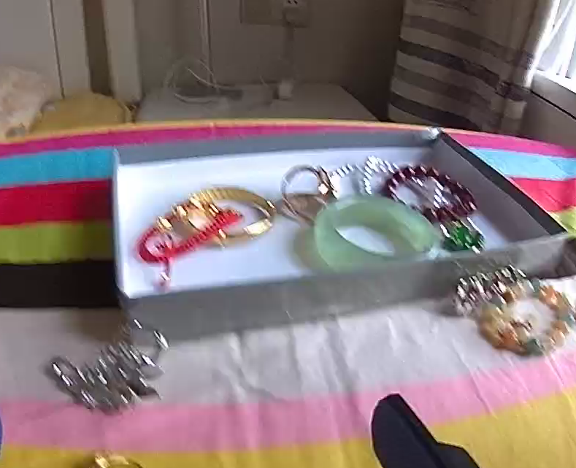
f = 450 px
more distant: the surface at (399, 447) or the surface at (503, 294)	the surface at (503, 294)
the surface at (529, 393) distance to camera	19.9 cm
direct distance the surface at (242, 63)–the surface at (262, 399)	106.3 cm
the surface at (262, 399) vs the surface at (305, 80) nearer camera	the surface at (262, 399)
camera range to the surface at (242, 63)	111.1 cm
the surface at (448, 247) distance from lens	29.3 cm
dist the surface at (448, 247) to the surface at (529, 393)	11.8 cm
